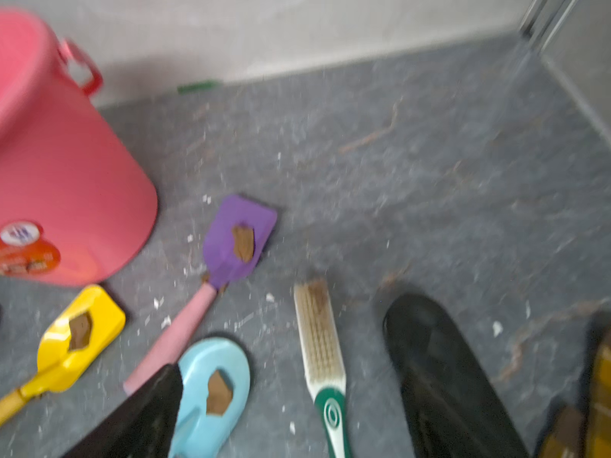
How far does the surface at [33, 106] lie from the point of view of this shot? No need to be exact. 16 centimetres.
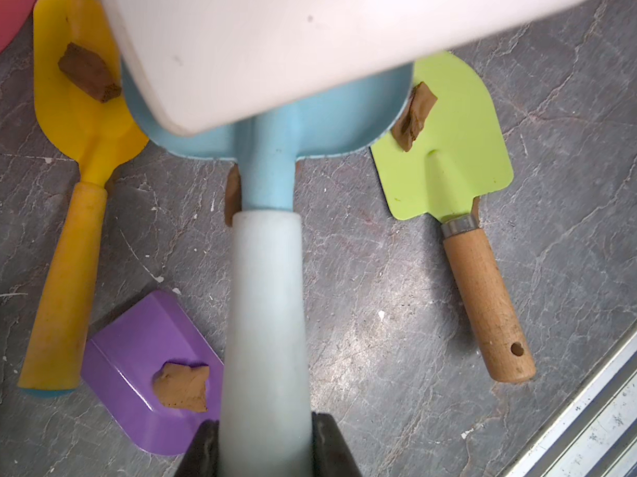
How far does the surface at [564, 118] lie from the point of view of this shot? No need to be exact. 25 centimetres.
